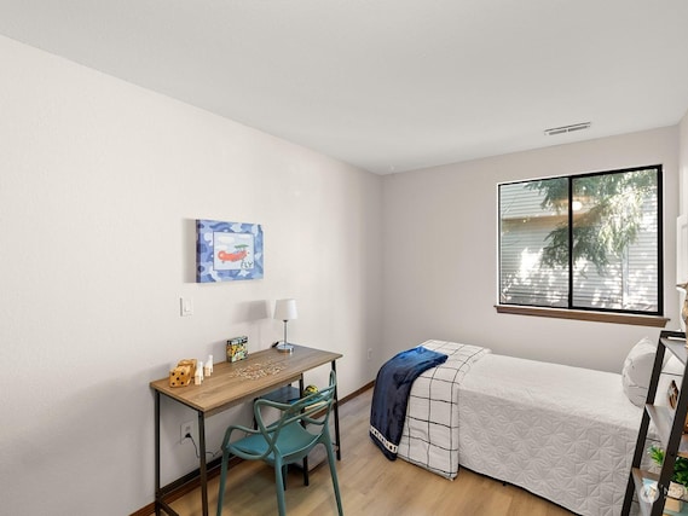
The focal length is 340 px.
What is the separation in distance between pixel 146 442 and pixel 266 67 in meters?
2.25

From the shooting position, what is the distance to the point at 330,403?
1.88m

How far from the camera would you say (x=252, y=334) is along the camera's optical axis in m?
2.67

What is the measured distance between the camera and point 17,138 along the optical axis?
1.61 m

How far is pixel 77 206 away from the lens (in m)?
1.80

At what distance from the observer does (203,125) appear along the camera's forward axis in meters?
2.35

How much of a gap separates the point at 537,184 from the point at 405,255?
1516 millimetres

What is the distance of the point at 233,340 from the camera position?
2.47m

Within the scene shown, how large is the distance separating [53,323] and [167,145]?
117 centimetres

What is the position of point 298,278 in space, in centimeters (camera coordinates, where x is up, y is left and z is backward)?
(-19, 41, -308)

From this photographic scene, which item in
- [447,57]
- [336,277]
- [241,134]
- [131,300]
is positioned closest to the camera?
[447,57]

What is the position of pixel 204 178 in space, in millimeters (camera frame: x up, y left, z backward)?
(543, 946, -2355)

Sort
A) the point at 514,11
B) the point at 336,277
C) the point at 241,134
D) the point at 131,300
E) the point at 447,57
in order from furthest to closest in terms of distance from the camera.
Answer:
the point at 336,277 → the point at 241,134 → the point at 131,300 → the point at 447,57 → the point at 514,11

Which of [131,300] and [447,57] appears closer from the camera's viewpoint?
[447,57]

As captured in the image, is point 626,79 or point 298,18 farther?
point 626,79

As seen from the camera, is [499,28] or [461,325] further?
[461,325]

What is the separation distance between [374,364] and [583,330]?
2150 mm

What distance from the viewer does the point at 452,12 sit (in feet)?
4.53

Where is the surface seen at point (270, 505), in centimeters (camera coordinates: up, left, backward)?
(-153, 45, -212)

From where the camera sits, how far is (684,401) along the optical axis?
130cm

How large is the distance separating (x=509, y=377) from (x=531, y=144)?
2.01 m

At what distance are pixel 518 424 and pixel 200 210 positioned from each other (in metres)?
2.54

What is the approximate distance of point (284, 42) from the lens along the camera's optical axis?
1.60 meters
